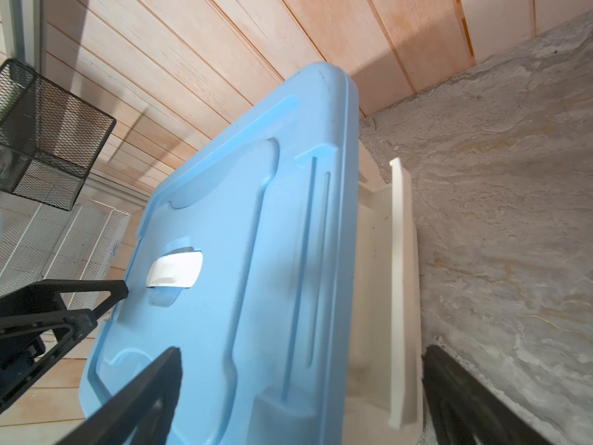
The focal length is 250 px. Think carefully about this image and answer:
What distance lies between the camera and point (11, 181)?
510 mm

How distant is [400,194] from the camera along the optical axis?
0.10 meters

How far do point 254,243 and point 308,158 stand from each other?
53mm

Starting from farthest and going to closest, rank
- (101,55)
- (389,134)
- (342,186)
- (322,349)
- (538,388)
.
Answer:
1. (101,55)
2. (389,134)
3. (538,388)
4. (342,186)
5. (322,349)

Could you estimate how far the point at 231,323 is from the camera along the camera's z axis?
0.12 meters

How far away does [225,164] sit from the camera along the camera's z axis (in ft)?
0.69

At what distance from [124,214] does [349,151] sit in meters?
0.78

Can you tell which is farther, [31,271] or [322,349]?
[31,271]

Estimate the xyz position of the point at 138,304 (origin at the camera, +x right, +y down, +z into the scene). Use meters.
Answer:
(-0.147, 0.071, 0.237)

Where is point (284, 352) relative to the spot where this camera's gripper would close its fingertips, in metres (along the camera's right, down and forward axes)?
(-0.005, -0.003, 0.000)

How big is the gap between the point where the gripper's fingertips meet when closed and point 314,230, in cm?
4.8

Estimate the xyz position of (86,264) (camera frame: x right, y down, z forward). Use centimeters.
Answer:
(-53.6, 10.0, 65.0)

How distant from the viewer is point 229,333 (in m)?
0.12

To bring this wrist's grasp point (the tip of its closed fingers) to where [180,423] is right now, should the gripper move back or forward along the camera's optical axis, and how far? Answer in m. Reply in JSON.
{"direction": "forward", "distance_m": 0.028}

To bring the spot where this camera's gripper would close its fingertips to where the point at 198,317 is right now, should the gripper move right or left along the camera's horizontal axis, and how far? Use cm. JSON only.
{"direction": "left", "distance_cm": 5.9}

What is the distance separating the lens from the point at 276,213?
0.13 m

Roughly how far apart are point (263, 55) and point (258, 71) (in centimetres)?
2.5

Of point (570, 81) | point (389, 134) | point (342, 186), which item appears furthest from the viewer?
point (389, 134)

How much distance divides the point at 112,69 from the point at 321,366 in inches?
20.05

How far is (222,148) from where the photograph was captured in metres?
0.21

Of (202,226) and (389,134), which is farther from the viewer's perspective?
(389,134)

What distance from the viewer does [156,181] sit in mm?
730

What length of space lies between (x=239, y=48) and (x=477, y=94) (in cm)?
28.6

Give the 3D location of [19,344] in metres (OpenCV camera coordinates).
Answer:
(-0.206, 0.086, 0.191)

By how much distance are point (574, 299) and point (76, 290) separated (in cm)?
42.0

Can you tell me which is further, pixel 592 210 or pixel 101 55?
pixel 101 55

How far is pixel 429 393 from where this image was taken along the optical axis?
0.09 m
